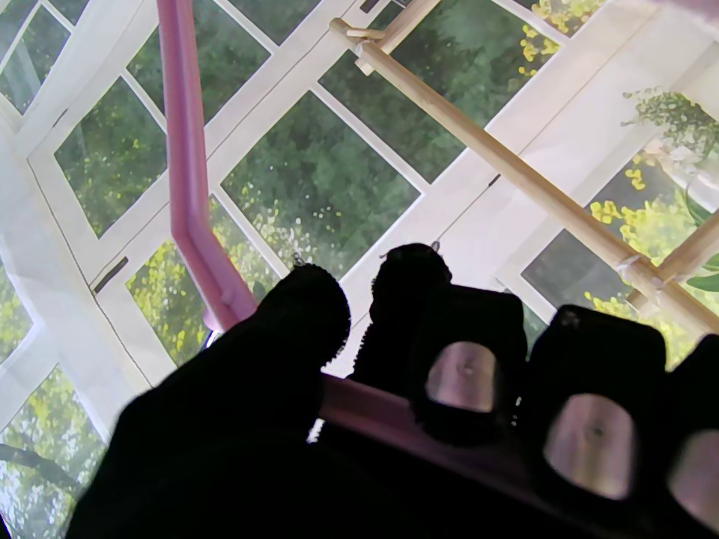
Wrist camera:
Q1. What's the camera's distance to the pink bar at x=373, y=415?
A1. Somewhere near 7.4cm.

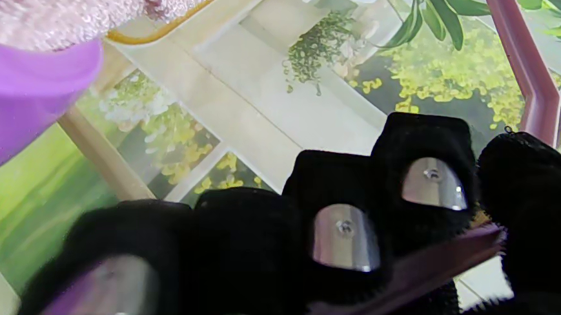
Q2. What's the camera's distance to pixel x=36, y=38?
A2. Somewhere near 10.4cm.

